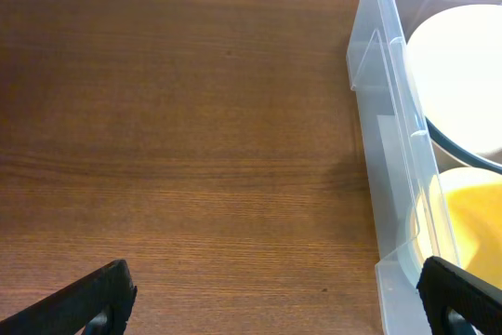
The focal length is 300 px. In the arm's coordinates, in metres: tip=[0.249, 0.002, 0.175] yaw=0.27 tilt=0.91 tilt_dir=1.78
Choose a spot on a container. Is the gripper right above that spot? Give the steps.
Container: pixel (405, 191)
Going straight down, the gripper lands at: (261, 299)
Error right in the image ≈ 0.097 m
Error up in the image ≈ 0.068 m
Image right, in the arm's axes = (cos(yaw), sin(yaw)) = (cos(0.27), sin(0.27)) = (0.964, 0.267)
Image up, in the arm's axes = (-sin(yaw), cos(yaw)) = (-0.267, 0.964)
Move = error right × image right + error up × image up = 0.097 × (0.964, 0.267) + 0.068 × (-0.267, 0.964) = (0.075, 0.091) m
New position = tip + move = (0.249, 0.002) + (0.075, 0.091) = (0.324, 0.093) m
Distance to move = √(0.075² + 0.091²) = 0.118 m
Lined up (within 0.02 m)? 0.118 ≥ 0.02, so no
